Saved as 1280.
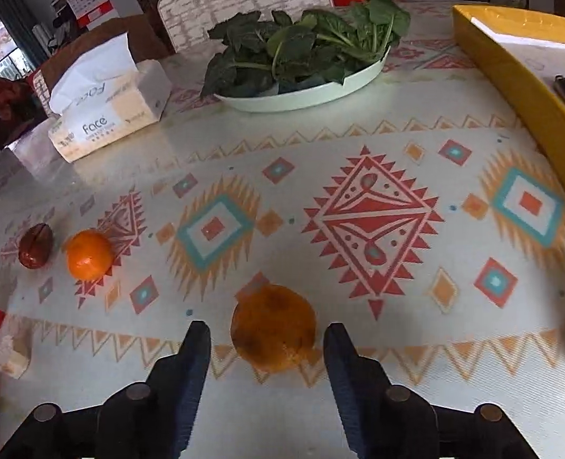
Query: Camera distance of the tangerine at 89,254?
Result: 0.178 m
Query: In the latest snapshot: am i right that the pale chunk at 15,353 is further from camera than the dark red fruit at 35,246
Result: no
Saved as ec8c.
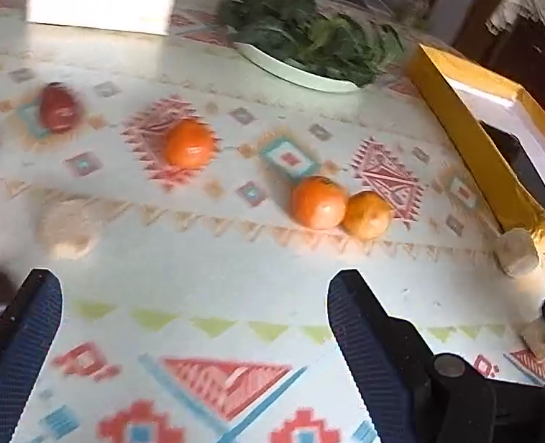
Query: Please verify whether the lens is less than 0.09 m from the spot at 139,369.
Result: no
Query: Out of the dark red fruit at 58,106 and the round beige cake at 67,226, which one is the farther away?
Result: the dark red fruit
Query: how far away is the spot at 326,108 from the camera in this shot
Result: 0.417 m
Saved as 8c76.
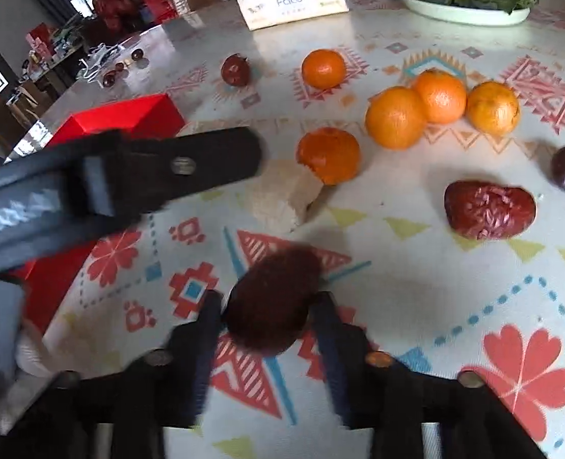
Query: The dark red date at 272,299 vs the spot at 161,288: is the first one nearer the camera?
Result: yes
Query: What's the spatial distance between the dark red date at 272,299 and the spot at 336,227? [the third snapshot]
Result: 0.059 m
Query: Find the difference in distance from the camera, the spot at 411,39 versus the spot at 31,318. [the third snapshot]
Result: 0.072 m
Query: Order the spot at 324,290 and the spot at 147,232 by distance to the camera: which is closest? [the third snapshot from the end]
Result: the spot at 324,290
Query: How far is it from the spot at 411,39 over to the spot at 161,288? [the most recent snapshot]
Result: 0.300 m
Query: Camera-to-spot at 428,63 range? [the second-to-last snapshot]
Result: 0.512 m
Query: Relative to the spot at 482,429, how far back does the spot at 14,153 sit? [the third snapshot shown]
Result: 0.536 m
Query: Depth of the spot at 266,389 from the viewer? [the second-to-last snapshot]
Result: 0.214 m
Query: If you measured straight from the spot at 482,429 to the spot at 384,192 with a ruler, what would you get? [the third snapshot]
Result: 0.126 m
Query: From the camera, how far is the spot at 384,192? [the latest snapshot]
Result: 0.158 m
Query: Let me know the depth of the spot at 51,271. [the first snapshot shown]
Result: 0.220 m
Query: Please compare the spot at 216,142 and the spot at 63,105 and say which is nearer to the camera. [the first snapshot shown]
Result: the spot at 216,142
